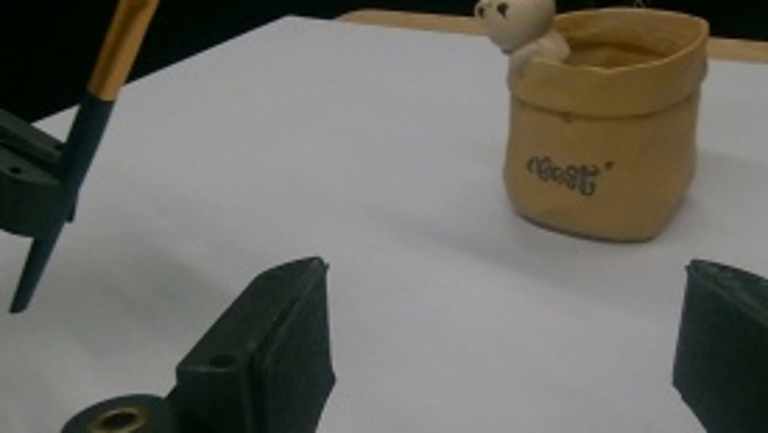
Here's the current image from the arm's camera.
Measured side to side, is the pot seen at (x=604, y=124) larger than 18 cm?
Nope.
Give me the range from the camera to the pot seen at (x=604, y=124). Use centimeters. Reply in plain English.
The depth is 22.5 cm.
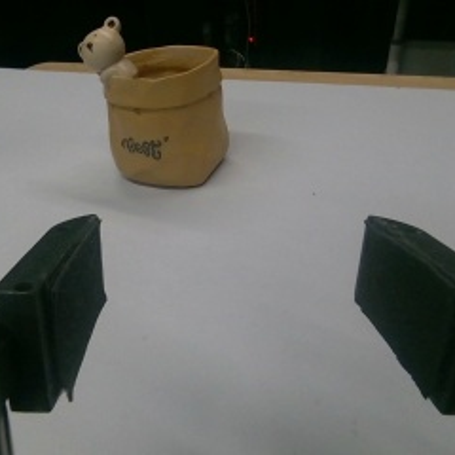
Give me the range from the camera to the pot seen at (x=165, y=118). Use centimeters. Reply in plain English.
The depth is 25.1 cm.
